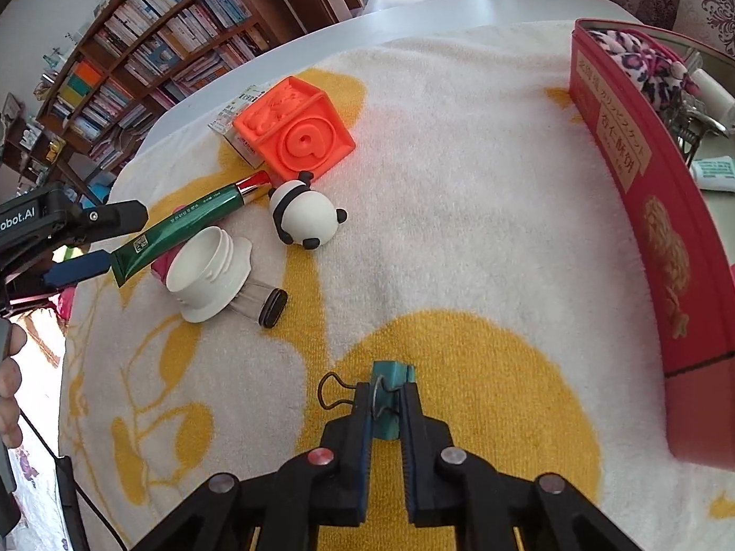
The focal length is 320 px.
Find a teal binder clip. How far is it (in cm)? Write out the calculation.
Pixel: (388, 373)
Edges: (383, 439), (395, 361)
Size in the image = √((395 - 383)² + (439 - 361)²) = 79 px
True size ≈ 3.2 cm
Distance = focal length · true size / size in the image = 320 · 3.2 / 79 = 13.0 cm
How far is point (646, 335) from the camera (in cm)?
10.8
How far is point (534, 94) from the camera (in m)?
0.164
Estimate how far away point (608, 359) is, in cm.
11.2
